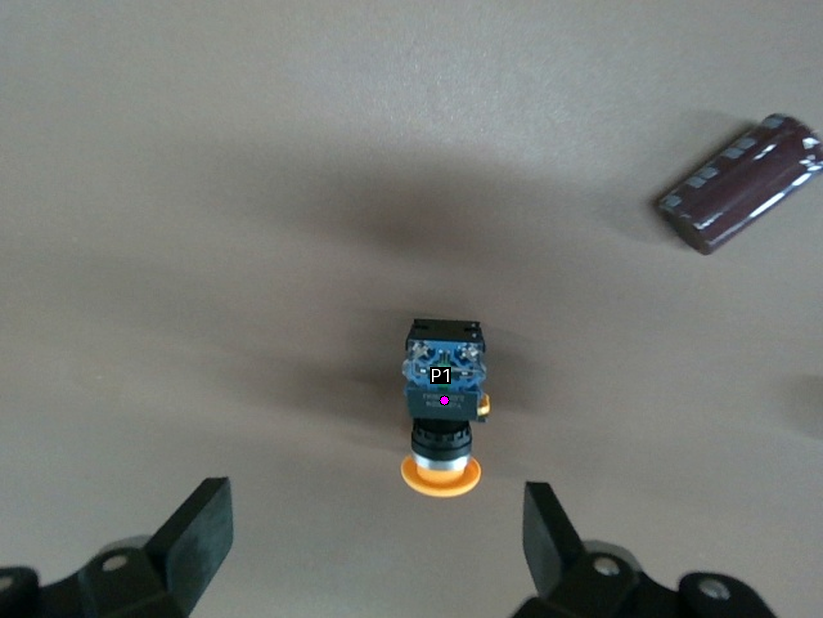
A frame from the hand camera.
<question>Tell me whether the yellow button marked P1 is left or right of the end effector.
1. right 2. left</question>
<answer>1. right</answer>
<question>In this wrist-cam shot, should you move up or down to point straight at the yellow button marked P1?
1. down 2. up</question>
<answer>2. up</answer>
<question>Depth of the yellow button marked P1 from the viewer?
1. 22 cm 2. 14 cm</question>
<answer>1. 22 cm</answer>
